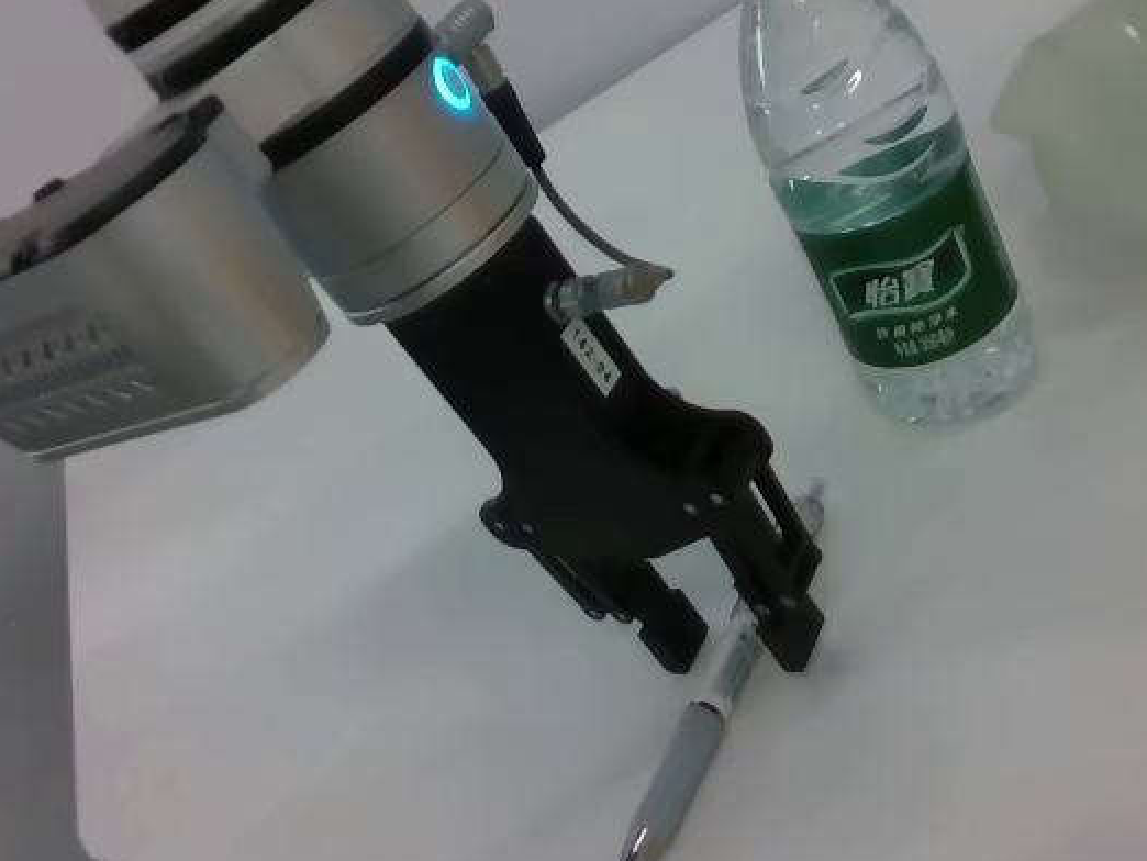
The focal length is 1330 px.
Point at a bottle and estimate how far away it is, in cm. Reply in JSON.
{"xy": [880, 183], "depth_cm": 38.7}
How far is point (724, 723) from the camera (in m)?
0.371
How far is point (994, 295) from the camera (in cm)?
41.5
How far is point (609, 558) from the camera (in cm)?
35.0
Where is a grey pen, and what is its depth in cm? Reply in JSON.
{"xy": [691, 763], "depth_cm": 36.1}
